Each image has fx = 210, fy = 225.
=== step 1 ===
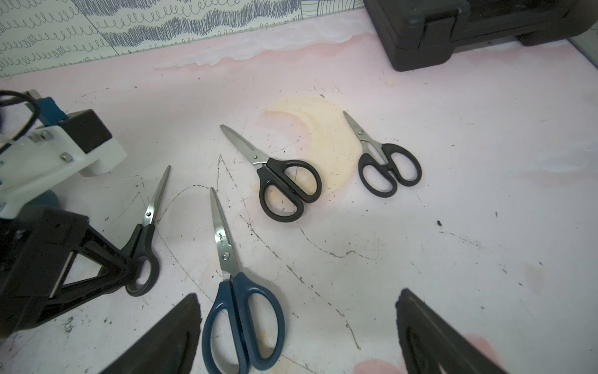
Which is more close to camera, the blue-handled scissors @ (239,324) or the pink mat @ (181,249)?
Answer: The blue-handled scissors are nearer.
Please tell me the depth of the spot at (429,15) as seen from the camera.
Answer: The depth is 0.227 m.
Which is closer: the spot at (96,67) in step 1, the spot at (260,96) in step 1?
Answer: The spot at (260,96) in step 1 is in front.
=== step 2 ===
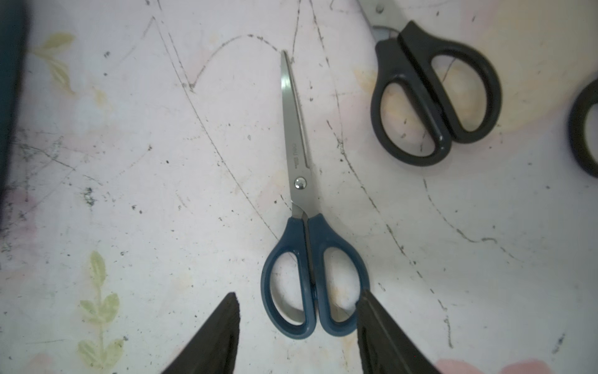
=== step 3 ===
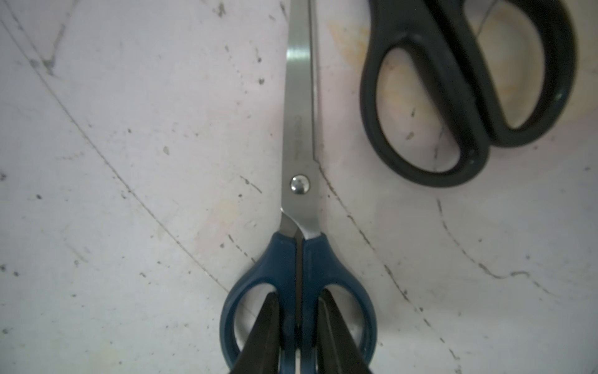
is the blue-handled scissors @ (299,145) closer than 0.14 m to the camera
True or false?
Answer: True
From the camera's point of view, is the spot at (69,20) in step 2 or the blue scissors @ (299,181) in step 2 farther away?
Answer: The spot at (69,20) in step 2, it's more distant.
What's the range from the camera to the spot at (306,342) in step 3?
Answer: About 0.090 m from the camera.
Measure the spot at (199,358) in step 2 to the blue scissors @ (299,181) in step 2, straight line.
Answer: About 0.093 m, straight-line.
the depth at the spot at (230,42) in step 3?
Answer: 0.078 m from the camera.
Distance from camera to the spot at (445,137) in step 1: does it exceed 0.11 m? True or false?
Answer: True
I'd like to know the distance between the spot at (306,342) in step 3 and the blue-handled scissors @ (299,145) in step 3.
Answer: The distance is about 0.078 m.
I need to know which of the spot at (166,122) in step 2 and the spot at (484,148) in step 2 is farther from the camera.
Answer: I think the spot at (166,122) in step 2.
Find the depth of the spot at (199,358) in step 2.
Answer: The spot at (199,358) in step 2 sits about 0.061 m away.
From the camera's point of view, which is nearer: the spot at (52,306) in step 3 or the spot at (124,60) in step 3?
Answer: The spot at (124,60) in step 3 is nearer.
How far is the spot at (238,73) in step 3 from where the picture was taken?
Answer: I'd say 0.080 m.
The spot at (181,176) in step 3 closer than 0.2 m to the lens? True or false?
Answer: True
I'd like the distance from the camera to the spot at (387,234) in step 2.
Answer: Maybe 0.132 m.
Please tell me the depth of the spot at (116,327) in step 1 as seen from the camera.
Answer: Approximately 0.192 m.
